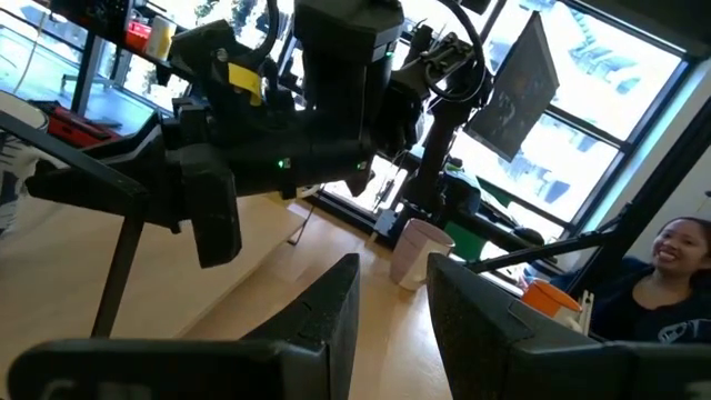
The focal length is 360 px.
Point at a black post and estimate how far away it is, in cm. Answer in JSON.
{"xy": [684, 155], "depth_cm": 59.8}
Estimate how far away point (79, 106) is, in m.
2.545
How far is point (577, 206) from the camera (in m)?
3.230
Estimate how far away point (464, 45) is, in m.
0.437
